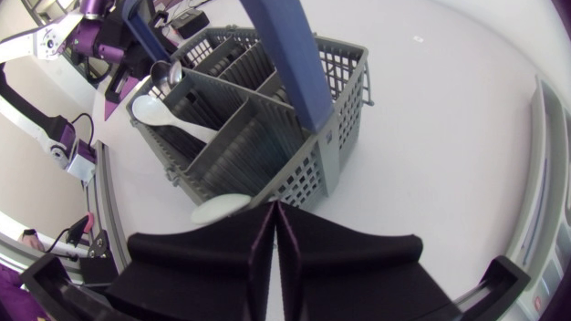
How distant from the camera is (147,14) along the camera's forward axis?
1.905 ft

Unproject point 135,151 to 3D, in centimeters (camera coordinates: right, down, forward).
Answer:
(-30.0, -1.4, 33.8)

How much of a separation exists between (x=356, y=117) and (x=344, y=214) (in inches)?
3.79

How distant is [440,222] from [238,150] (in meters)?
0.206

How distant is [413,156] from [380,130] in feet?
0.164

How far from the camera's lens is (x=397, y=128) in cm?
22.1

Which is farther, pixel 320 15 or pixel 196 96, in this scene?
pixel 320 15

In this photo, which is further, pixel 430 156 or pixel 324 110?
pixel 430 156

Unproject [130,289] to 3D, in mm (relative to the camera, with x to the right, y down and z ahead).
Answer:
(-34, 30, 30)

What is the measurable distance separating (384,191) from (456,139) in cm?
12.2

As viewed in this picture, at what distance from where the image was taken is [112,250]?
0.678 ft

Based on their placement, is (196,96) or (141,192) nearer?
(196,96)

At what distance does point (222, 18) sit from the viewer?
20.34 inches

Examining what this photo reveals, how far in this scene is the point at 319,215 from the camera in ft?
0.670

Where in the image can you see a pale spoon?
(218, 209)

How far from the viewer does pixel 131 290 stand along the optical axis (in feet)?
0.097

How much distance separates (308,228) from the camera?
6.5cm

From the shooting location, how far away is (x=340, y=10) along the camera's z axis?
0.369 m
